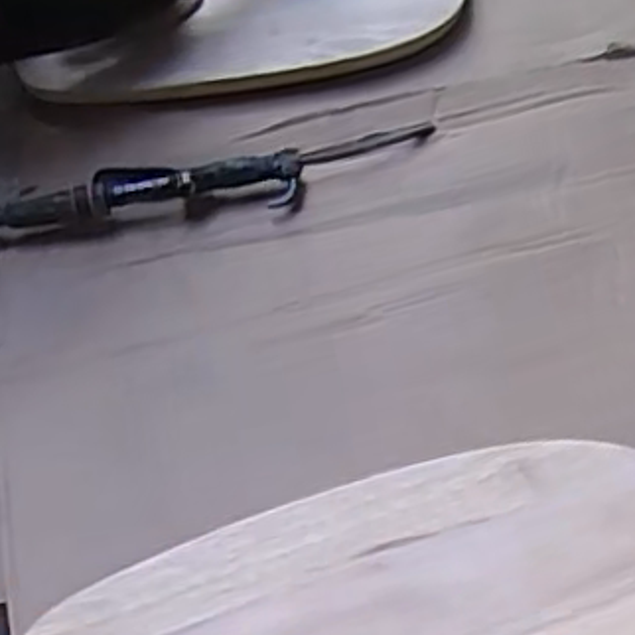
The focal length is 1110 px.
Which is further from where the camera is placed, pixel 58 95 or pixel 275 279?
pixel 58 95

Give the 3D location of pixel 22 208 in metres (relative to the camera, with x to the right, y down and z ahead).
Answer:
(-0.227, -0.085, 0.852)

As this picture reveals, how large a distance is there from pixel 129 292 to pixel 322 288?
14.0cm

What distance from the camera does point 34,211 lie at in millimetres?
849

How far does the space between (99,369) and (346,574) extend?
23.7 cm

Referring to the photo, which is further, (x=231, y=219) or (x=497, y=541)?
(x=231, y=219)

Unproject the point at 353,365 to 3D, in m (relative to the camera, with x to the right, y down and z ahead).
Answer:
(0.024, 0.031, 0.723)

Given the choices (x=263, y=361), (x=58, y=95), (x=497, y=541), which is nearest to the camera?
(x=497, y=541)

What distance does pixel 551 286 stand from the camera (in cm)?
75.0

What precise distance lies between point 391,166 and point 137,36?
0.857ft

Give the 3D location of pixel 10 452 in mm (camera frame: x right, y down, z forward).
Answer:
(-199, 87, 724)

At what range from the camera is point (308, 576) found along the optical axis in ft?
2.005

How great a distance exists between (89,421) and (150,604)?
0.159m

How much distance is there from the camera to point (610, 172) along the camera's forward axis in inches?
31.75

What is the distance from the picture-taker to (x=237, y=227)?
0.832 meters

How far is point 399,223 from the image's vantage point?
2.664 feet

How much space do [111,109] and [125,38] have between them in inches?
2.42

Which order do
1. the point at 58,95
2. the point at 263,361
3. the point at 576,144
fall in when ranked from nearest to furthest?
the point at 263,361 → the point at 576,144 → the point at 58,95

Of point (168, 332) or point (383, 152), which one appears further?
point (383, 152)

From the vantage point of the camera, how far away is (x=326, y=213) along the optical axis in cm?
82.7

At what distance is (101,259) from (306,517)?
29.3cm

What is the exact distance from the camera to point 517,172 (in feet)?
2.690

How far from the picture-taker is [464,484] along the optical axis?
2.103ft
